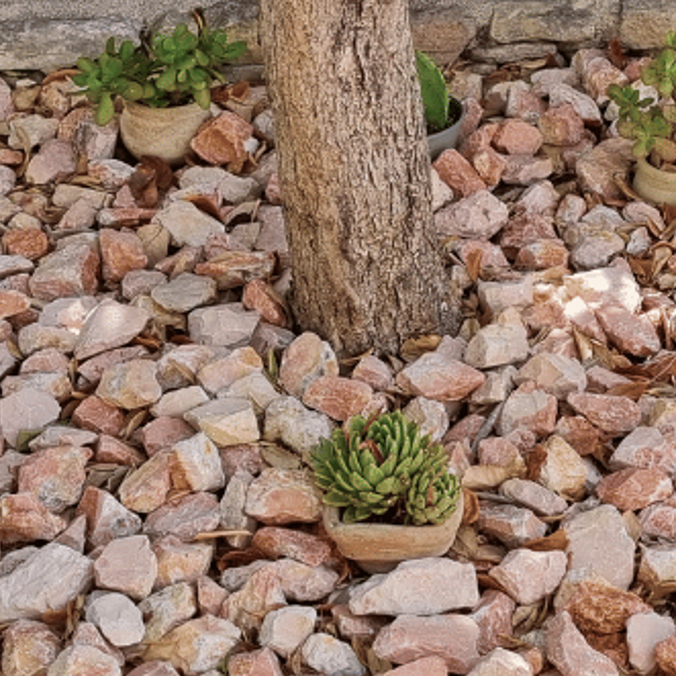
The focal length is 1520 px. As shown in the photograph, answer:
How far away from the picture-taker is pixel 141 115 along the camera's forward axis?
3767 mm

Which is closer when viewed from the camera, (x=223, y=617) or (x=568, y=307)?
(x=223, y=617)

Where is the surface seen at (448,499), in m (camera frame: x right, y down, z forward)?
(0.19, 0.28, 2.63)

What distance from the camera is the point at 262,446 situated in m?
2.98

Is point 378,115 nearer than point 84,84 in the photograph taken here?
Yes

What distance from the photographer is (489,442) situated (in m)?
2.93

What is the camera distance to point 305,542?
9.12ft

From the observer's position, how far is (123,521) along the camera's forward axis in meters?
2.84

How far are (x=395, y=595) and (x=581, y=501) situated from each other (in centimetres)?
46

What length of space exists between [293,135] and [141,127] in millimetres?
939

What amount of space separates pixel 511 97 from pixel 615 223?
0.57m

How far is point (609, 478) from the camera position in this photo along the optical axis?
9.40 ft

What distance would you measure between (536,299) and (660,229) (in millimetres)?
436

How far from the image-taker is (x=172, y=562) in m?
2.74

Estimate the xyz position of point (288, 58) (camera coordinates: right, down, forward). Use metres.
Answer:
(-0.09, -0.53, 2.84)

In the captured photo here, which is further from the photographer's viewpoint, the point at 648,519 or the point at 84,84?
the point at 84,84

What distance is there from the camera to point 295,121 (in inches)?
115

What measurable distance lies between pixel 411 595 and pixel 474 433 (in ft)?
1.55

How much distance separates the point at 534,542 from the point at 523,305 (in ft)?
2.25

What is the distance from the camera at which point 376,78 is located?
113 inches

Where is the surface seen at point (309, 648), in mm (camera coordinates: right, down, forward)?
(-49, 529, 2607)
